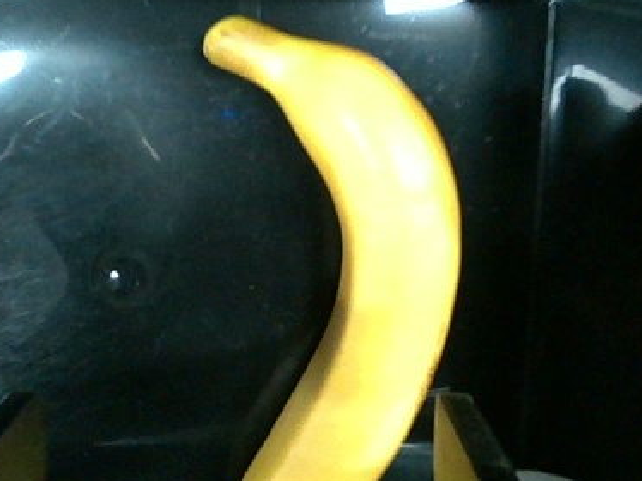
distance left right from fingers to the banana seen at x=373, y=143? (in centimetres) Right 3.7 cm
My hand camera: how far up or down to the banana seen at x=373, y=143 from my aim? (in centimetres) Up 7.0 cm
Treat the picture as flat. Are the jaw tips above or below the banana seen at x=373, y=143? Below
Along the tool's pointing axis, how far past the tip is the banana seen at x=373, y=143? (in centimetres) 3.8 cm
